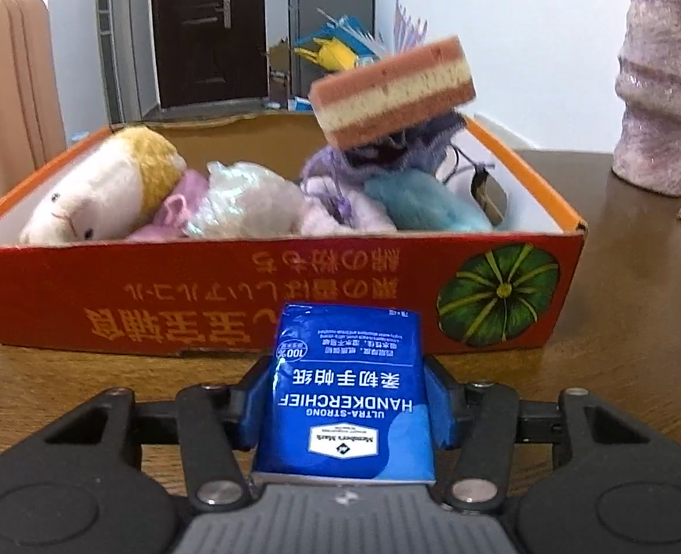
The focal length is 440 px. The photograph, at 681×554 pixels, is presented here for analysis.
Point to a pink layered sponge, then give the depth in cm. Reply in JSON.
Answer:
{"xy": [392, 88], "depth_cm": 17.5}

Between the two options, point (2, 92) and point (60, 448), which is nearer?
point (60, 448)

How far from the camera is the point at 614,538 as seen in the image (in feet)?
0.14

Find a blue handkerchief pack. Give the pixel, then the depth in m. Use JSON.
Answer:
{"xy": [346, 406], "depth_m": 0.125}

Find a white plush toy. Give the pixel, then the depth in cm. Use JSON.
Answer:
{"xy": [101, 187], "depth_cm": 20.3}

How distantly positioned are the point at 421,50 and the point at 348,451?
0.528 feet

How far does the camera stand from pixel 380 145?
0.22 metres

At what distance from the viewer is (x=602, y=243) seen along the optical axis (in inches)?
12.01

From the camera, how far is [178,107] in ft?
13.60

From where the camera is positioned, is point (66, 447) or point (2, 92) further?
point (2, 92)

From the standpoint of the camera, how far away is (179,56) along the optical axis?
3837 millimetres

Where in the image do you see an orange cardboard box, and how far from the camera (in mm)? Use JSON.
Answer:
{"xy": [212, 301], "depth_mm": 184}

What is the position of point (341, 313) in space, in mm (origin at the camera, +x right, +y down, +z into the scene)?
(0, 13, 155)

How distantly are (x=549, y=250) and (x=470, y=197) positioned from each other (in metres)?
0.15

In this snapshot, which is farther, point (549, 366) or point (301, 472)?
point (549, 366)

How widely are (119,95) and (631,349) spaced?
3.88 metres

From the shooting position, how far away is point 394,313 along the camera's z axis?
0.16 m

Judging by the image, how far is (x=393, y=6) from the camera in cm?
203.4

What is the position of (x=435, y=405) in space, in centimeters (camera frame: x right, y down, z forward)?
(2.7, 3.7, 11.9)

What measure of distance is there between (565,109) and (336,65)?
169.3cm

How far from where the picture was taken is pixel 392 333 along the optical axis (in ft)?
0.49
